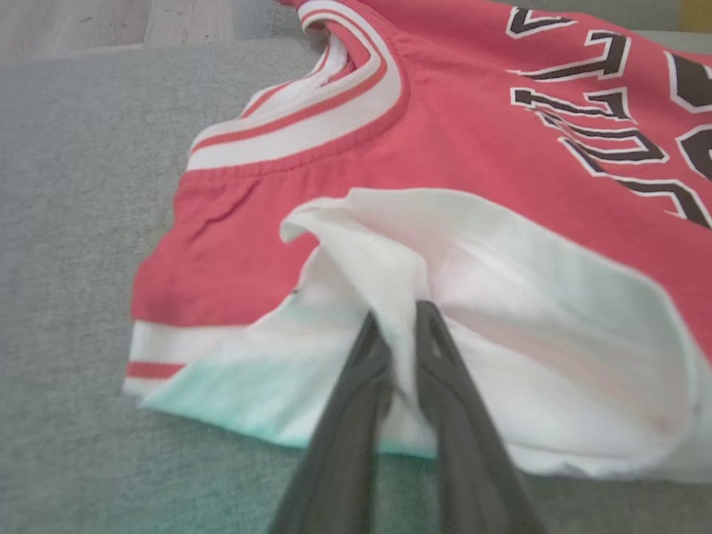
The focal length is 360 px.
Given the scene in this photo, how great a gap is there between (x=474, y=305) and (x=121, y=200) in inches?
4.93

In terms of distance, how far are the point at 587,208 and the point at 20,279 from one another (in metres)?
0.181

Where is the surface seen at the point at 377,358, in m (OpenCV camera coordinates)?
(0.005, 0.020, 0.079)

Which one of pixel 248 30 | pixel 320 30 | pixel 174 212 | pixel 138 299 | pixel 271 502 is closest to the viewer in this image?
pixel 271 502

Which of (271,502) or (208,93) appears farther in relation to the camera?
(208,93)

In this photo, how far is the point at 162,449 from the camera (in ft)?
0.298

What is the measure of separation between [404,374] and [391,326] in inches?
0.46

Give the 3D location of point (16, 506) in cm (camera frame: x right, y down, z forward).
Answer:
(-7.9, 5.5, 8.6)

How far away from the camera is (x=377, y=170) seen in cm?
12.9

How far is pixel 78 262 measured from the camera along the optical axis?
0.123 metres

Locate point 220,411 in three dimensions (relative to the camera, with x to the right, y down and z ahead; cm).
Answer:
(-3.3, 3.6, 9.2)

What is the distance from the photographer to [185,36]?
0.912 meters

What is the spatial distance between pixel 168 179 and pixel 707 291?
0.183 meters

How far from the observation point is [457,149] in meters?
0.136

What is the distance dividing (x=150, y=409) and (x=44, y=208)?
0.090 metres

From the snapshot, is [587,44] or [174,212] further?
[587,44]

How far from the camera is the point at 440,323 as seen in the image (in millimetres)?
85

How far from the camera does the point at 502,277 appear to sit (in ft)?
0.308

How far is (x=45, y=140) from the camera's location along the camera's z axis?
159 mm

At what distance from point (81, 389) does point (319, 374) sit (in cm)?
6.4

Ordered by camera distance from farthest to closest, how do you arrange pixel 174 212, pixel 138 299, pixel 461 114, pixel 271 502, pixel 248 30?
pixel 248 30 → pixel 461 114 → pixel 174 212 → pixel 138 299 → pixel 271 502

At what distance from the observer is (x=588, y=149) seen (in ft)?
0.463

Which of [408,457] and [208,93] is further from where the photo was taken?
[208,93]
